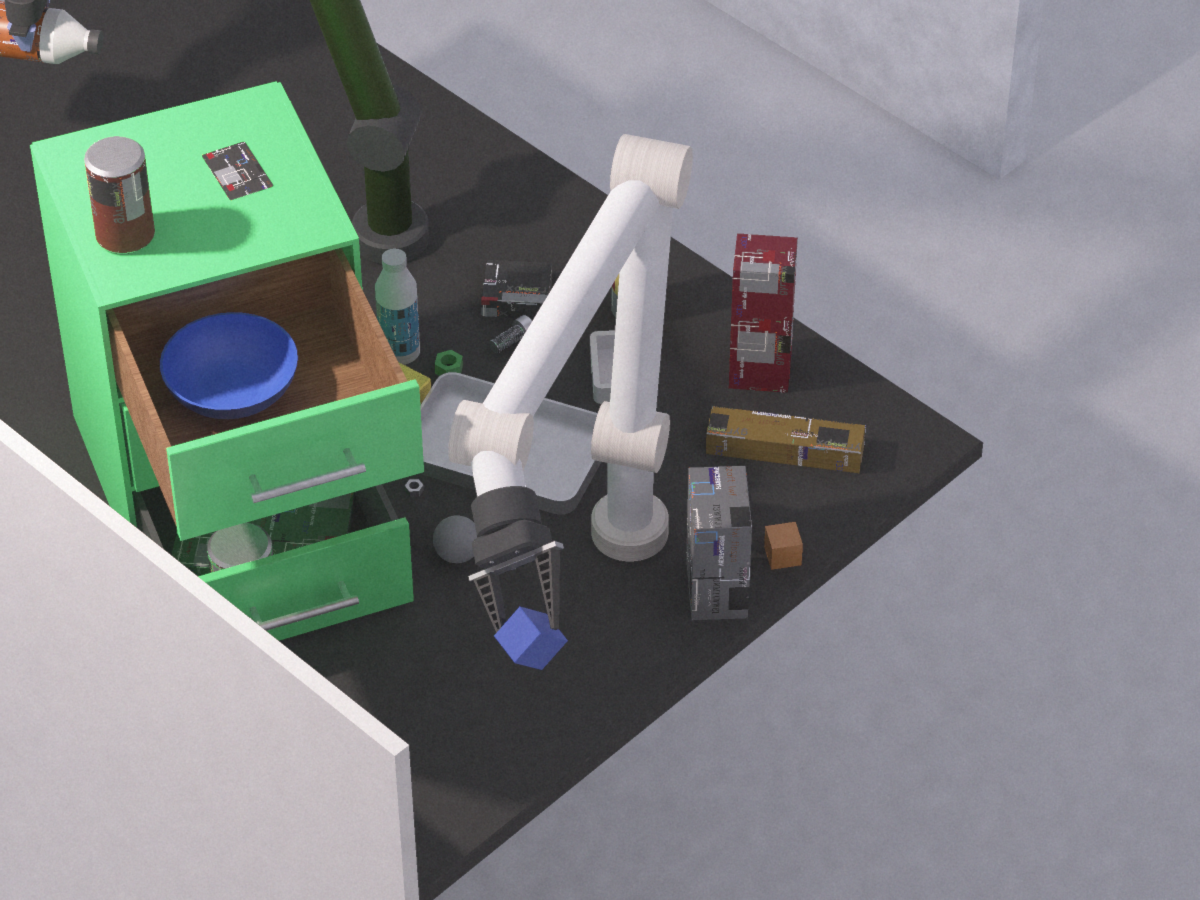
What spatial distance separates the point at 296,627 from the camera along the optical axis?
402.6cm

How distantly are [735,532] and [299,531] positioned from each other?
1.765 ft

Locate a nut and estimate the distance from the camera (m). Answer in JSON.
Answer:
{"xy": [448, 359], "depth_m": 4.348}

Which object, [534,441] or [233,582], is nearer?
[233,582]

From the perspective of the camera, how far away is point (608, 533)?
411.0cm

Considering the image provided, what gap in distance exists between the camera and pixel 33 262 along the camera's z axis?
14.703 feet

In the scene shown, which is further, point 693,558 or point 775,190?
point 775,190

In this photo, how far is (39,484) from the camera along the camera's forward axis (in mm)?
3865

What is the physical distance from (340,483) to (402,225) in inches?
29.81

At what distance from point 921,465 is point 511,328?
0.547 metres

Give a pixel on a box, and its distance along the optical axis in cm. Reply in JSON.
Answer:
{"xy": [762, 312], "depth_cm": 422.1}

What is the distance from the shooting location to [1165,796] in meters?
5.024

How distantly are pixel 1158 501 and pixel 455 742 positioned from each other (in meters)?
1.828

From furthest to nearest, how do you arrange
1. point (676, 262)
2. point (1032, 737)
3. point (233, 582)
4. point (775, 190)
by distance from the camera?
point (775, 190) > point (1032, 737) > point (676, 262) > point (233, 582)

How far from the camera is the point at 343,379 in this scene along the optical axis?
12.830 feet

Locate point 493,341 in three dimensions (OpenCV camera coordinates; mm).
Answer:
(-133, -136, 4346)

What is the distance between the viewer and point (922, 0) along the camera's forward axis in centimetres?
582.2

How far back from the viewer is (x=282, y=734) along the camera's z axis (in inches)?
147.61

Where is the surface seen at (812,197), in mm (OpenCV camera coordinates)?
(362, -430, 5905)
